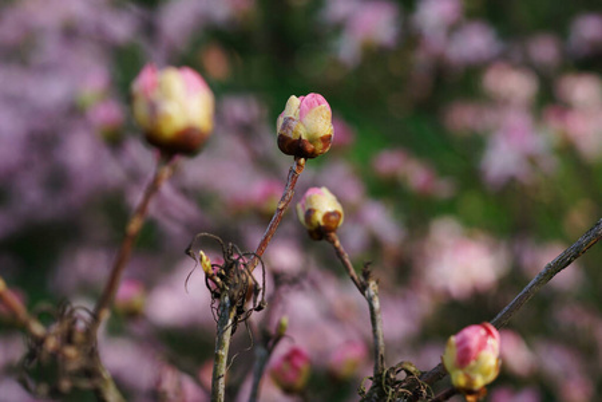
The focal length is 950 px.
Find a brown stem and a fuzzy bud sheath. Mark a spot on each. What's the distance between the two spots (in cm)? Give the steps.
Brown stem: pixel (131, 239), depth ≈ 19.1 cm
Fuzzy bud sheath: pixel (173, 109), depth ≈ 18.1 cm
Offset across the image ≈ 2.7 cm
Depth offset = 19.1 − 18.1 = 1.0 cm
Distance = √(offset across the image² + depth offset²) = √(2.7² + 1.0²) = 2.9 cm
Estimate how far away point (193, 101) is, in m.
0.184
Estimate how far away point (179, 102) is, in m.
0.182
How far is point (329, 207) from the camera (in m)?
0.193
